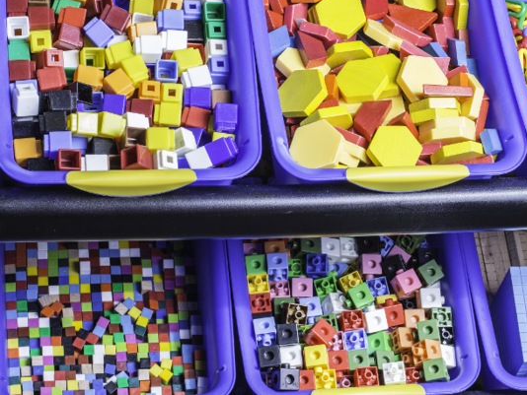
<question>Depth-wise, the spot at pixel (284, 21) or the yellow bin handle @ (130, 181): which comes first?</question>
<answer>The yellow bin handle @ (130, 181).</answer>
<question>What's the depth of the spot at pixel (244, 154) in this frame? No need to be exact.</question>
<answer>43 inches.</answer>
<question>Measure how far the yellow bin handle @ (130, 181) and the spot at pixel (115, 85) are from each other. No need to be exact.</question>
<answer>5 inches.</answer>
<question>Checking: how far is the spot at pixel (115, 85) from my camera right now? No need to be exact.</question>
<answer>44 inches.</answer>
<question>The spot at pixel (409, 315) — depth? No need to be exact.</question>
<answer>46 inches.</answer>
